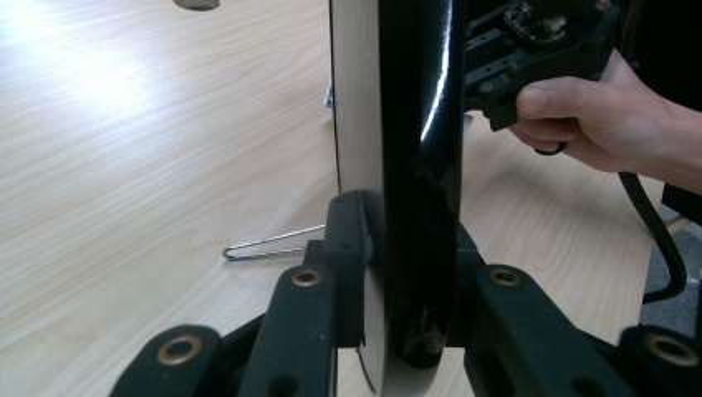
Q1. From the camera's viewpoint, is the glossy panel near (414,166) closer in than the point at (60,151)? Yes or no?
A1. yes

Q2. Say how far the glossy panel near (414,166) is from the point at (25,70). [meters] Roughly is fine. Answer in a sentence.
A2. The 3D distance between the glossy panel near (414,166) and the point at (25,70) comes to 0.36 m.

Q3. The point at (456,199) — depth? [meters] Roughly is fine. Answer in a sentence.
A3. The estimated depth of the point at (456,199) from the camera is 0.07 m.

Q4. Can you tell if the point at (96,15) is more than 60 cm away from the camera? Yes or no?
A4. no

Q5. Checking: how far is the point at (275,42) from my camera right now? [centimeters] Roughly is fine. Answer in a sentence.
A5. Measured from the camera, the point at (275,42) is 38 cm away.

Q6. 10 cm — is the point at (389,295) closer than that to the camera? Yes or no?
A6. yes

